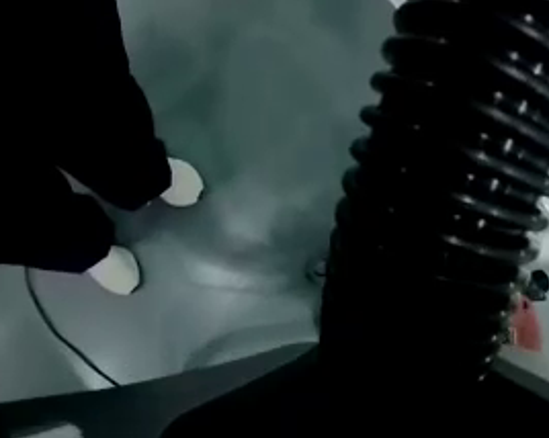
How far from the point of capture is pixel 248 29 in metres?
0.843

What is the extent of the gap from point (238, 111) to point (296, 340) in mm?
609

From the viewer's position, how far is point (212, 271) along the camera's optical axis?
802mm

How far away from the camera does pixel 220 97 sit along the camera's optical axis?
0.828m

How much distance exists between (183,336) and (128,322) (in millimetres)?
140

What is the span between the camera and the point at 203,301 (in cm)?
79.5

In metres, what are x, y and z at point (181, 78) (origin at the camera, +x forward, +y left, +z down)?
(0.827, 0.266, -0.363)

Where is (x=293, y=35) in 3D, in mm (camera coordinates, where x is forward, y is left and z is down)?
(848, -27, -537)

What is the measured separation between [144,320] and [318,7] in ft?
3.297

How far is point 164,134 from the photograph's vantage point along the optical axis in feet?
2.686

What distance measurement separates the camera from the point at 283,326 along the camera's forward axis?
79.9 centimetres

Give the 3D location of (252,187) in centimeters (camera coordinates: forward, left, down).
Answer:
(81.9, 5.6, -8.0)

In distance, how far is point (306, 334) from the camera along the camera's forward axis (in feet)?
2.620

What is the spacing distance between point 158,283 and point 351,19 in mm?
936

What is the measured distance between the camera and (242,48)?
83.8 cm

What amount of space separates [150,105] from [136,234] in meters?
0.325

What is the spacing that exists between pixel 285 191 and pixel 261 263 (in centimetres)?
19.1

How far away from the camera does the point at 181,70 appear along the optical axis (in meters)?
0.828
